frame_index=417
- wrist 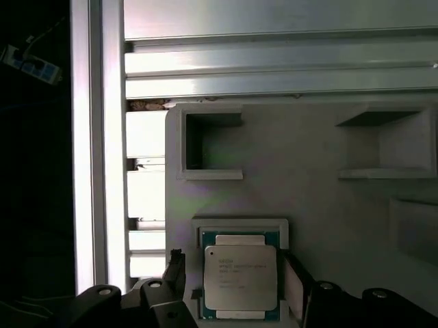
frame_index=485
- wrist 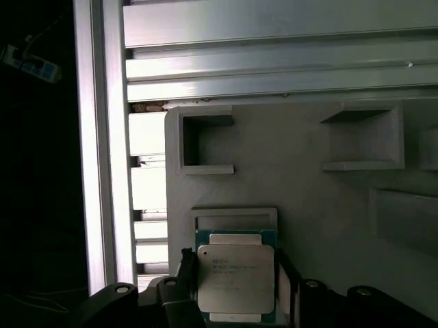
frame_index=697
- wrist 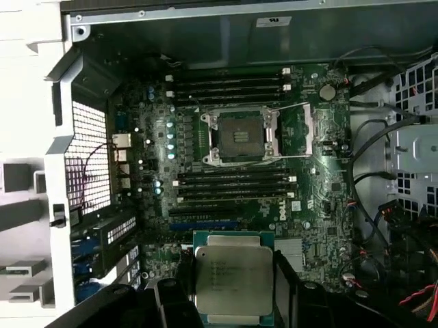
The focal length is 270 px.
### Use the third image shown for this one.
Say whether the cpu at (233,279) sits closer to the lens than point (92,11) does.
Yes.

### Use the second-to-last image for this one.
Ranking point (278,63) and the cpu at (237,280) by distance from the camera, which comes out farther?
Point (278,63).

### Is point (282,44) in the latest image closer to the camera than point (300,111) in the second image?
No.

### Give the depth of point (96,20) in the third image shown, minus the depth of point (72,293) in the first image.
-0.808 meters.

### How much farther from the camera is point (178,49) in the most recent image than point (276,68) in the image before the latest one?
0.099 meters.

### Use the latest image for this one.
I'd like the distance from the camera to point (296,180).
0.353 meters.

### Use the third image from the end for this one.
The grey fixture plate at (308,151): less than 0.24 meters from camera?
Yes.

